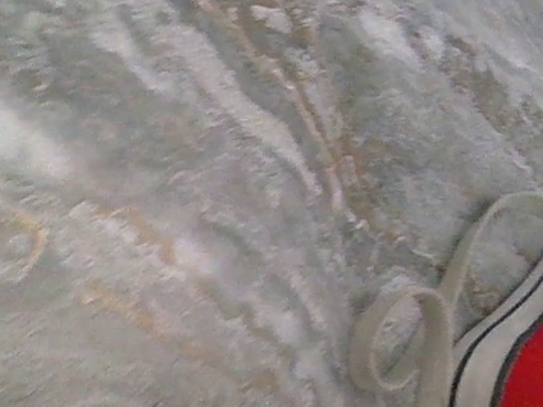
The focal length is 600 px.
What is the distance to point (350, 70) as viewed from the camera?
22.2 centimetres

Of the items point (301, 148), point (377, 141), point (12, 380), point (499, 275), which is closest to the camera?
point (12, 380)

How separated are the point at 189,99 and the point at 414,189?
107 millimetres

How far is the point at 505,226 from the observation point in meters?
0.29

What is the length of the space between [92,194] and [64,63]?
0.03 metres

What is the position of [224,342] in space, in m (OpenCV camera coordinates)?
(-0.013, 0.040, 0.168)

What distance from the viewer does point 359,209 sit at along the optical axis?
21.5cm

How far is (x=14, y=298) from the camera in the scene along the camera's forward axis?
0.429 ft

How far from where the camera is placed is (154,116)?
163mm

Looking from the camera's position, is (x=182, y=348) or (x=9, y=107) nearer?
(x=9, y=107)

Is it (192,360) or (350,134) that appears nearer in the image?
(192,360)

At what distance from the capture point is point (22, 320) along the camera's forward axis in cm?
13.1

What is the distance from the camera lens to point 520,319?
24.5cm

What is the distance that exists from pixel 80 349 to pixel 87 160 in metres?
0.05

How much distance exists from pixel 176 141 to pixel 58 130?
0.03 metres

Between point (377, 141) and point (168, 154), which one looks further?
point (377, 141)

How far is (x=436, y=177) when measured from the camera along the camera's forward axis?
25.2 centimetres

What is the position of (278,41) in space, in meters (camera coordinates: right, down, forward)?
(0.002, -0.052, 0.199)

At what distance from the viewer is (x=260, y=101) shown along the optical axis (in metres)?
0.19

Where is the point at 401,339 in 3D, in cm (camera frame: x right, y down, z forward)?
(4.9, 5.1, 22.1)

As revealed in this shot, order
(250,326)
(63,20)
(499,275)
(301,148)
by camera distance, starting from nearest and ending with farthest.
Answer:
1. (63,20)
2. (250,326)
3. (301,148)
4. (499,275)

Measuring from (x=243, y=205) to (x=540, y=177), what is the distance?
205 millimetres
